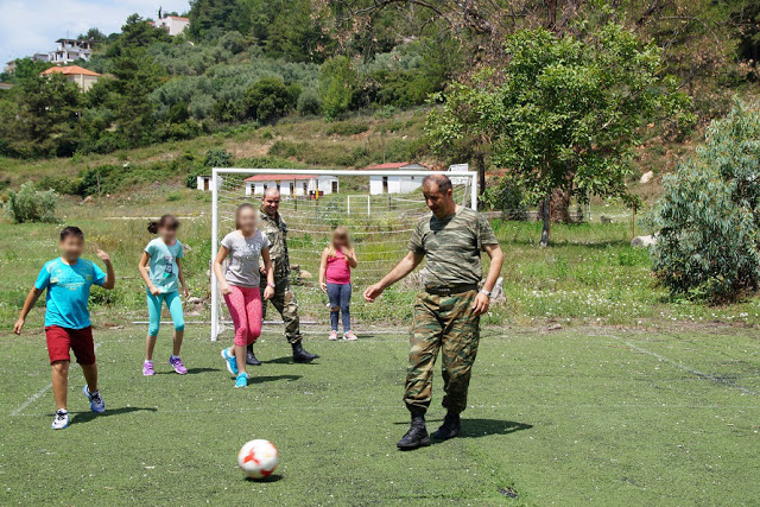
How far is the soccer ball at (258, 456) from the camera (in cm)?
458.6
